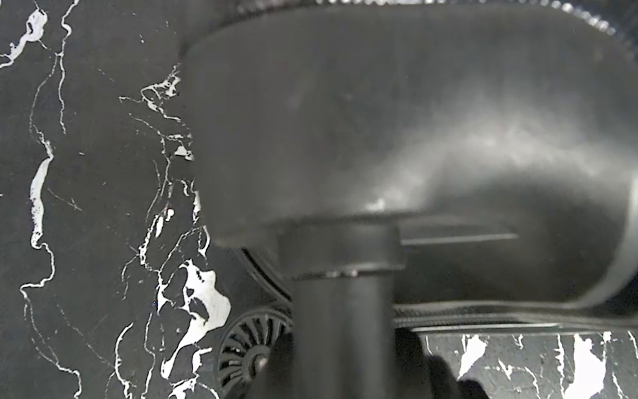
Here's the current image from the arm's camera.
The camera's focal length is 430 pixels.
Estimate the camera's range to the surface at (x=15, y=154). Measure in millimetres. 268 millimetres
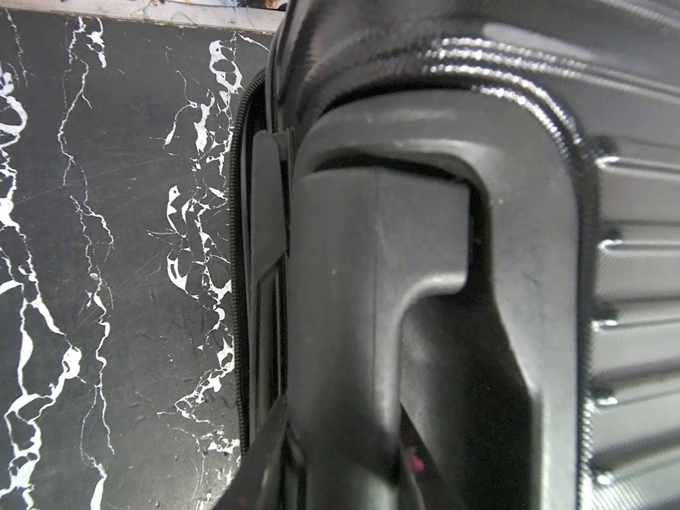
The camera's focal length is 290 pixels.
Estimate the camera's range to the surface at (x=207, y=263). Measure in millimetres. 234 millimetres
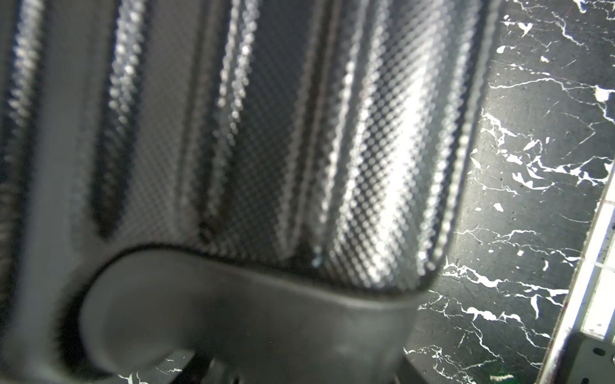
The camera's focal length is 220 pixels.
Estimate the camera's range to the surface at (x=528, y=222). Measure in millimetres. 225 millimetres
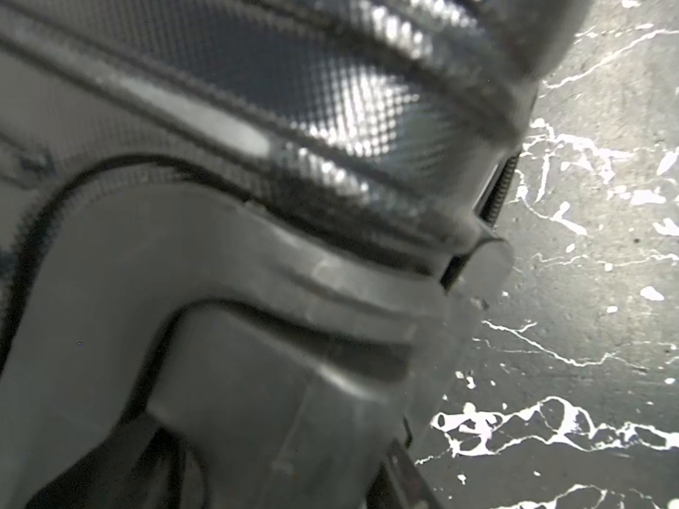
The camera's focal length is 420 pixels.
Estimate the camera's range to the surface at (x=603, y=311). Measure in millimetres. 266 millimetres
